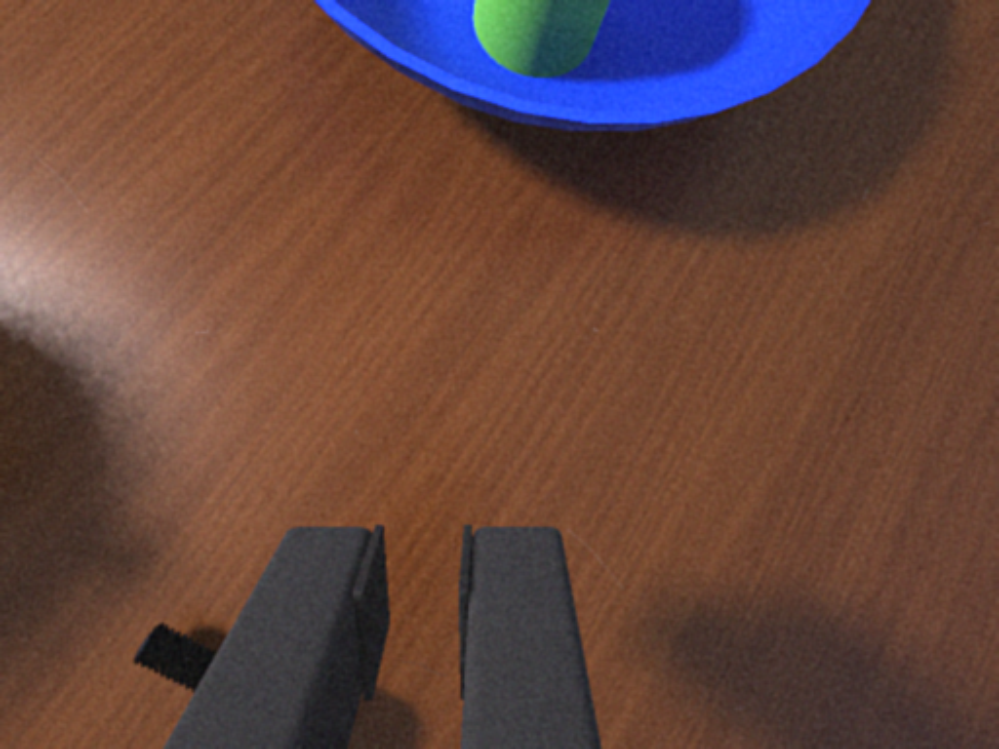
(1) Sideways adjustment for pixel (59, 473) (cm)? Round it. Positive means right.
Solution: -10
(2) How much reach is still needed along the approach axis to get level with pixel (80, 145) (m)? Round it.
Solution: 0.11
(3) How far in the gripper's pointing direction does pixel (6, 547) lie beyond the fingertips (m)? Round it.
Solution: 0.05
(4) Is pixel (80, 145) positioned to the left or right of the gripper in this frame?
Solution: left
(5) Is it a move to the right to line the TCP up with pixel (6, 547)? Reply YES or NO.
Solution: NO
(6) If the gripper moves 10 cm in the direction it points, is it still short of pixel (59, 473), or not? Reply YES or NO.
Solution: NO
